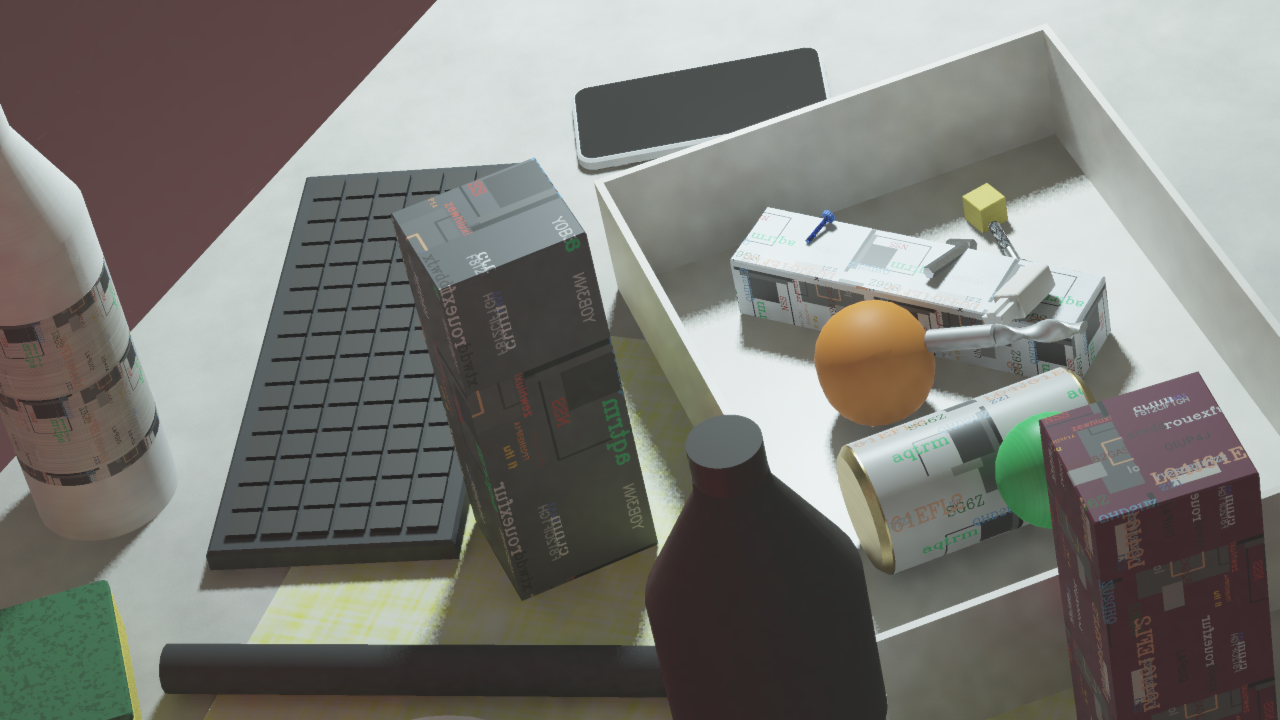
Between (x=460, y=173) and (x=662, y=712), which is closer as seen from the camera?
(x=662, y=712)

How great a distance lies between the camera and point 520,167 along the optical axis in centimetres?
170.2

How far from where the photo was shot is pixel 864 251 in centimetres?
186.8

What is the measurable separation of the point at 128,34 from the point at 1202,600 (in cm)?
212.2

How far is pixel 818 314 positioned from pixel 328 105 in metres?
1.51

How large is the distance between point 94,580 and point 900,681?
1.474ft

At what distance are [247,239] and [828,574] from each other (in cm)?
70.7

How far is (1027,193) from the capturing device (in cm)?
194.1

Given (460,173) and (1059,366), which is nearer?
(1059,366)

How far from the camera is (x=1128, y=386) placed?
181.6 cm

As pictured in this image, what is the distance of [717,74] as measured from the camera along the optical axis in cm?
205.8

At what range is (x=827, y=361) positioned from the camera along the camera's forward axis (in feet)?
5.89

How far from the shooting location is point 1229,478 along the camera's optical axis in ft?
4.84

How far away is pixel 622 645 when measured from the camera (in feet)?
5.62

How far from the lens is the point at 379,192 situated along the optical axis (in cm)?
201.4

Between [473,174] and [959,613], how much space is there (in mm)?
506

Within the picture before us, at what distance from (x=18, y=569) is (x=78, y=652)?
120 millimetres

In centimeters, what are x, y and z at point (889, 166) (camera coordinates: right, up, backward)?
(13.5, 10.5, -195.0)

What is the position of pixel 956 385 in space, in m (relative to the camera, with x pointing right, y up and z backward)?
(0.162, -0.013, -1.838)

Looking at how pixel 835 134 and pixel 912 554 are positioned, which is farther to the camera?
pixel 835 134

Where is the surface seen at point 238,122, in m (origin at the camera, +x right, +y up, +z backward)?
(-0.371, 0.219, -3.326)
